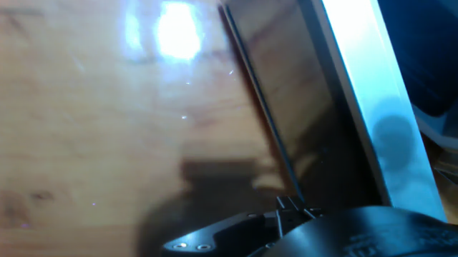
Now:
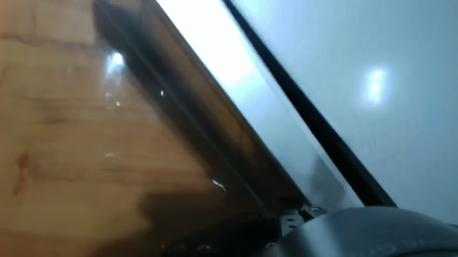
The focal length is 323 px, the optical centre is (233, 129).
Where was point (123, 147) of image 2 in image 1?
[266, 139]
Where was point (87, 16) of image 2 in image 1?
[215, 23]
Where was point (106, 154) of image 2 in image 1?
[252, 148]
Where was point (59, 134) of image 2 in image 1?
[211, 137]
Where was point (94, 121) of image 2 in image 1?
[237, 120]
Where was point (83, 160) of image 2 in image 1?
[234, 157]
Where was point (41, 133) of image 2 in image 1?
[197, 140]
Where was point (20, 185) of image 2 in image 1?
[188, 188]
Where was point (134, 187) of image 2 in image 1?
[281, 174]
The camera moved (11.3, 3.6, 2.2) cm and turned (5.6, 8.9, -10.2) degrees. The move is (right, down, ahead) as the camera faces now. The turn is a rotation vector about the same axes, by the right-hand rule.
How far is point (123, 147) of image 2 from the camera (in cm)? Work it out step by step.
Match in image 1: (266, 139)
Lens distortion: small
Corrected for the turn = (266, 139) rotated by (-5.6, -8.9, 10.2) degrees = (211, 172)
Shift in x = 211 − 123 = 88 px
Pixels from centre = 211 − 233 = -22 px
Depth = (focal length × move right − pixels from centre × move ahead) ÷ shift = (323 × 11.3 − (-22) × 2.2) ÷ 88 = (3649.9 − (-48.4)) ÷ 88 = 3698.3 ÷ 88 = 42.0 cm
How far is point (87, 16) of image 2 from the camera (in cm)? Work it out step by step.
Match in image 1: (215, 23)
Lens distortion: small
Corrected for the turn = (215, 23) rotated by (-5.6, -8.9, 10.2) degrees = (182, 50)
Shift in x = 182 − 87 = 95 px
Pixels from centre = 182 − 233 = -51 px
Depth = (focal length × move right − pixels from centre × move ahead) ÷ shift = (323 × 11.3 − (-51) × 2.2) ÷ 95 = (3649.9 − (-112.2)) ÷ 95 = 3762.1 ÷ 95 = 39.6 cm
